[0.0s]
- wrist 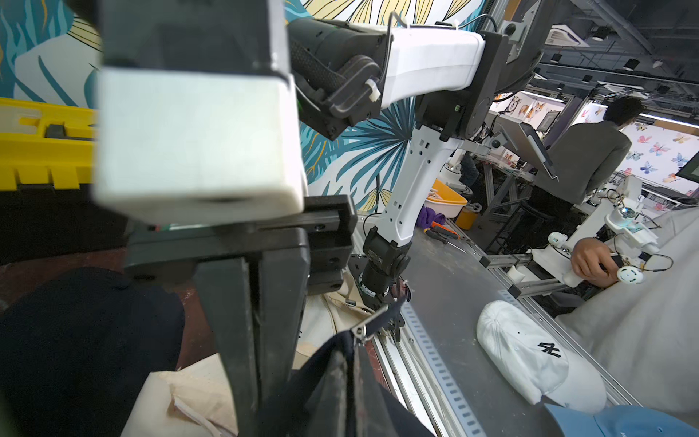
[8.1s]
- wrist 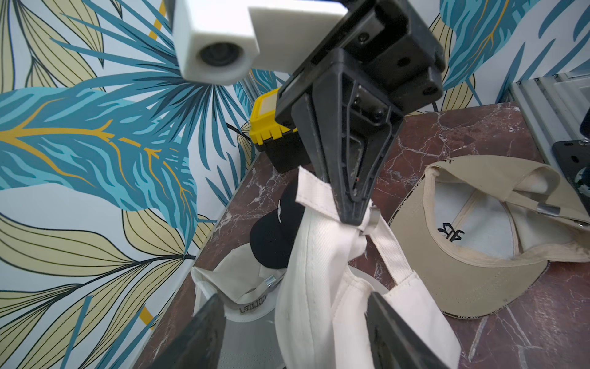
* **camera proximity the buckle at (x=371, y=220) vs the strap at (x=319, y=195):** The strap.
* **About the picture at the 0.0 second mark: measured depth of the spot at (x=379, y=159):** 0.77 metres.
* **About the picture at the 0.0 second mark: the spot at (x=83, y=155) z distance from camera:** 0.34 metres.
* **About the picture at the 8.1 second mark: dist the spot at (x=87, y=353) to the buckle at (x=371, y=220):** 0.59 metres.
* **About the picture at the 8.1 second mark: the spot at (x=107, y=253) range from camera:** 0.42 metres.
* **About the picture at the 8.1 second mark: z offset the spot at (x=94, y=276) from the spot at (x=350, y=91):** 0.29 metres.
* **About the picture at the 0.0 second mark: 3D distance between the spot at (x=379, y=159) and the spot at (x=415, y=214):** 0.37 metres.
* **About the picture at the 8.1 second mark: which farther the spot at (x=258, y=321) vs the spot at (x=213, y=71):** The spot at (x=258, y=321).
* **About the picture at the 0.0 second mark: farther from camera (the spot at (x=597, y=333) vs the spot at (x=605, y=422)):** The spot at (x=597, y=333).
